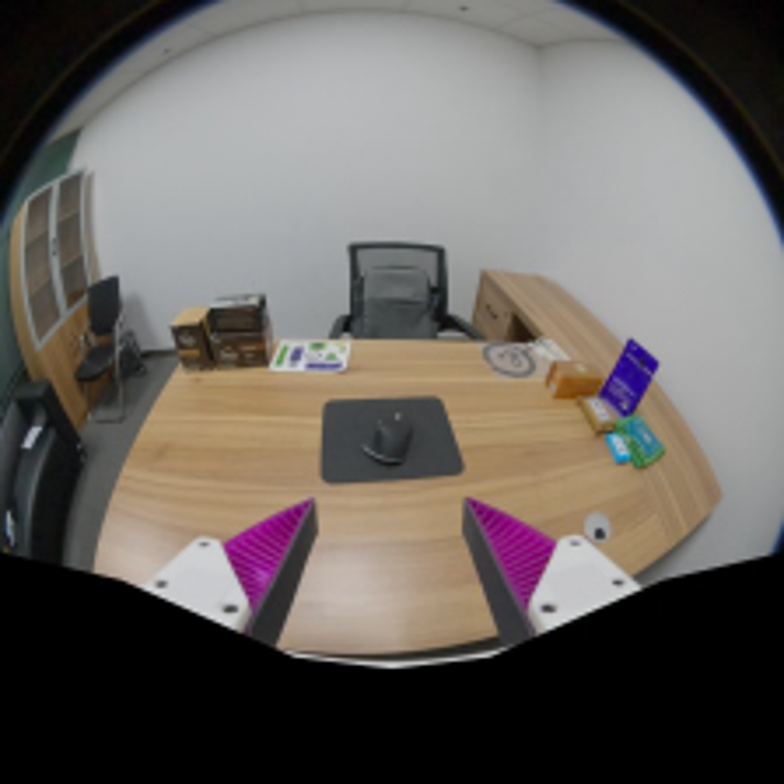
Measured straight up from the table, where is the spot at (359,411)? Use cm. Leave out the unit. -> 0.0
